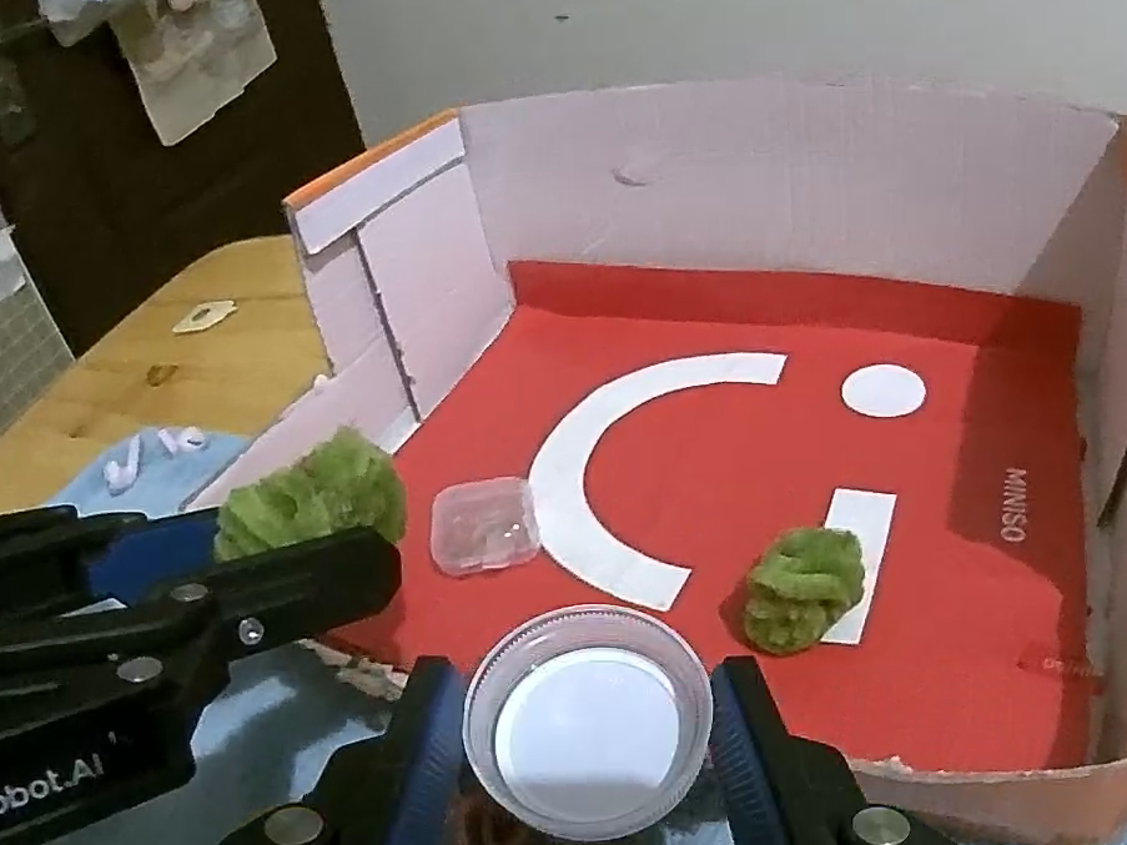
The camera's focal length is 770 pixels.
### If an object at the centre and the green fuzzy ball located at (805, 583) were listed from right to left, would the green fuzzy ball located at (805, 583) be listed before or after the centre object?
before

### If this photo were flipped horizontally, which side would the cardboard box located at (1006, 201) be on, left or right?
left

